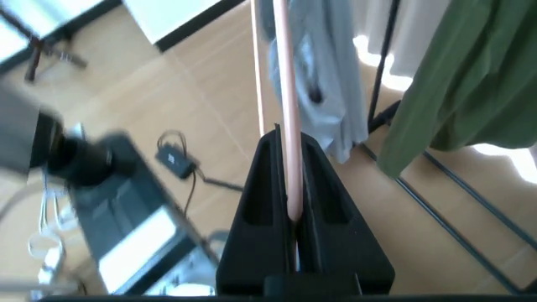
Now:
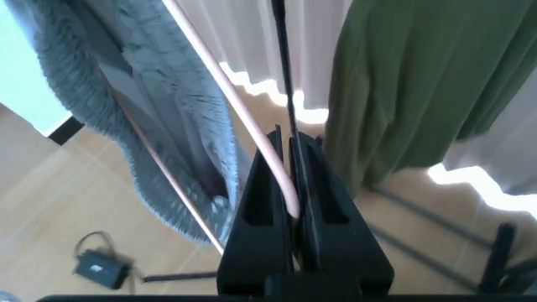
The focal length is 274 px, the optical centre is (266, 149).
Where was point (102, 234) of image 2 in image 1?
[180, 135]
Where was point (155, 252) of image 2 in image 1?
[218, 162]
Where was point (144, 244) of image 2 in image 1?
[211, 153]
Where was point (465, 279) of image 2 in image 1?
[508, 279]
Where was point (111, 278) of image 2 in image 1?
[180, 169]
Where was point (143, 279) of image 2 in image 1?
[203, 179]
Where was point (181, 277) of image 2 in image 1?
[234, 188]
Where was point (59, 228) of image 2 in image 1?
[148, 121]
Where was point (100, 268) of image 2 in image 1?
[173, 160]
